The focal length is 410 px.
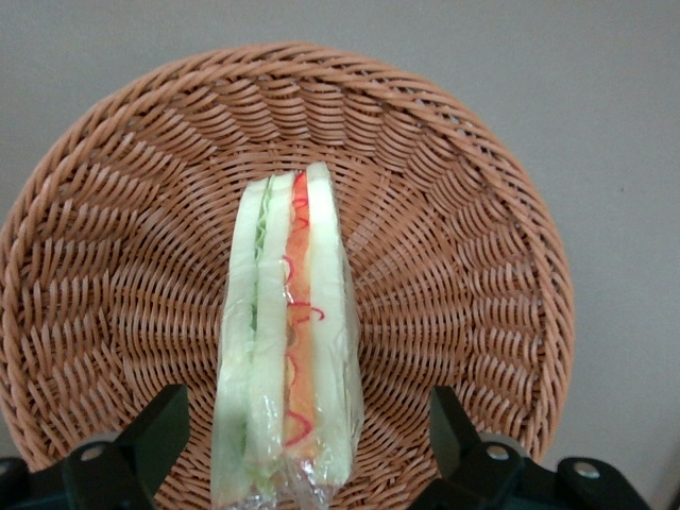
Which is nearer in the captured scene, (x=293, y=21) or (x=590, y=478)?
(x=590, y=478)

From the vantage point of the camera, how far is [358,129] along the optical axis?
217 mm

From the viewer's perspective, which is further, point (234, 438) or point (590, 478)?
point (234, 438)

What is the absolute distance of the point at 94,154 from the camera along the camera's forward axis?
19.7 cm

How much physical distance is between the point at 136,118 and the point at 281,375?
140mm

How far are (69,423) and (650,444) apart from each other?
1.197 ft

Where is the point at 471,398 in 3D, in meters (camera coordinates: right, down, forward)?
(0.077, 0.083, 0.248)

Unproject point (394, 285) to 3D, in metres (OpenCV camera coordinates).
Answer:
(0.031, 0.015, 0.245)

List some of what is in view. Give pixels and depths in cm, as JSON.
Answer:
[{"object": "sandwich", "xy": [285, 351], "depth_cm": 15.2}]

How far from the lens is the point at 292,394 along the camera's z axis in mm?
144

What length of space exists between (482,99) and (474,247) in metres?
0.091

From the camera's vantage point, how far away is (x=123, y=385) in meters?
0.254

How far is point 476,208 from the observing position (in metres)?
0.217

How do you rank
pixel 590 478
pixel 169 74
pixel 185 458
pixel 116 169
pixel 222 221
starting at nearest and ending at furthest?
pixel 590 478
pixel 169 74
pixel 116 169
pixel 222 221
pixel 185 458

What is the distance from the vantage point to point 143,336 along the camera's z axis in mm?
245

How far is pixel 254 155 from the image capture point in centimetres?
23.4

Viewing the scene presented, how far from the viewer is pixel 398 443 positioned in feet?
0.846

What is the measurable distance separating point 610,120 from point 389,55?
141 mm
